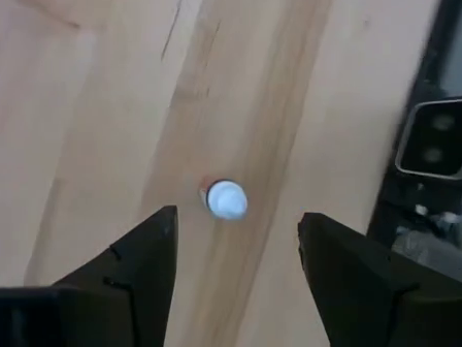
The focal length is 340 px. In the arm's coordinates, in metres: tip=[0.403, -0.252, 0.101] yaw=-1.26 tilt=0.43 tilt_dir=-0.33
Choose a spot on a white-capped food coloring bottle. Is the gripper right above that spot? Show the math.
White-capped food coloring bottle: pixel (226, 199)
Where the gripper would land: (198, 200)
Error right in the image ≈ 0.011 m
Error up in the image ≈ 0.002 m
Image right, in the arm's axes = (cos(yaw), sin(yaw)) = (cos(-1.26), sin(-1.26)) = (0.306, -0.952)
Image up, in the arm's axes = (-sin(yaw), cos(yaw)) = (0.952, 0.306)
Move = error right × image right + error up × image up = 0.011 × (0.306, -0.952) + 0.002 × (0.952, 0.306) = (0.005, -0.010) m
Target = tip + move = (0.403, -0.252) + (0.005, -0.010) = (0.408, -0.262) m
Length of the move = √(0.005² + (-0.010)²) = 0.011 m
Lined up (within 0.02 m)? 0.011 < 0.02, so yes
